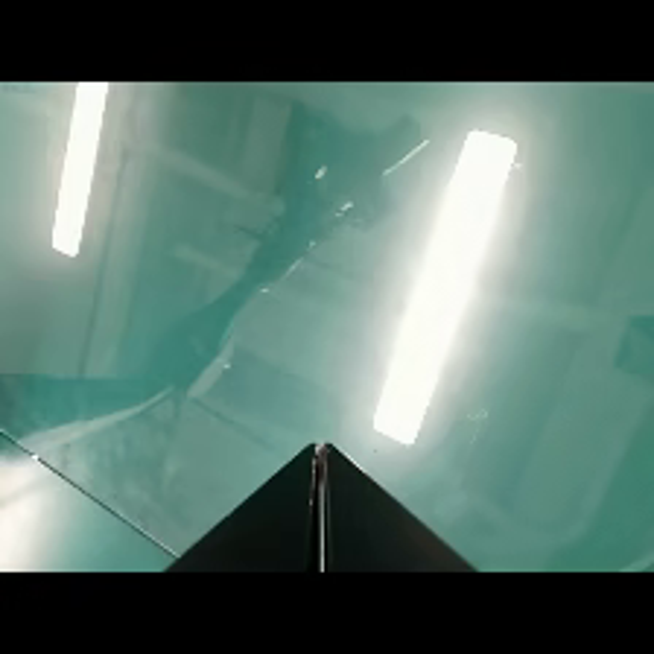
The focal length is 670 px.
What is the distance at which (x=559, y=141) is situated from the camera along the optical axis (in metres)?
0.334

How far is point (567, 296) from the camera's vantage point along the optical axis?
0.342 metres

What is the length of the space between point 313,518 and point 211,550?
4.0cm

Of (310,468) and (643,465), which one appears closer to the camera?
(310,468)

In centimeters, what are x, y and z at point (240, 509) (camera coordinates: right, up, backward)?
(-0.8, -2.8, -12.7)

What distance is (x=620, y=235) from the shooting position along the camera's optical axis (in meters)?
0.327

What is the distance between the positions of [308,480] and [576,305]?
0.252 m

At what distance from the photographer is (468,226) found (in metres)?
0.365

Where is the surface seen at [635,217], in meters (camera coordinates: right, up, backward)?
(0.168, 0.070, -0.322)

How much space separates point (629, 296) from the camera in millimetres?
328

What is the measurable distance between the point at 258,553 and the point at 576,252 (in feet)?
0.942

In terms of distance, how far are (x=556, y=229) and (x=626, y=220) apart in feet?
0.103

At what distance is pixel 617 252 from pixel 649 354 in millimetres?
52

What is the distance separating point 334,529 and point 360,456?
297 mm

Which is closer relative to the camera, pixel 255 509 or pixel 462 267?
pixel 255 509

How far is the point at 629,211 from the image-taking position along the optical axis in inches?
12.71

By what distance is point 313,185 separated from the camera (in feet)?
1.343

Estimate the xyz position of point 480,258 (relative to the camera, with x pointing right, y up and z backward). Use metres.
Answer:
(0.107, 0.057, -0.364)

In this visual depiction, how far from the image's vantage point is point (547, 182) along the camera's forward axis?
0.339 meters

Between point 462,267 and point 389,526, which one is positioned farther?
point 462,267

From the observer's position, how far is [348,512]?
0.411ft
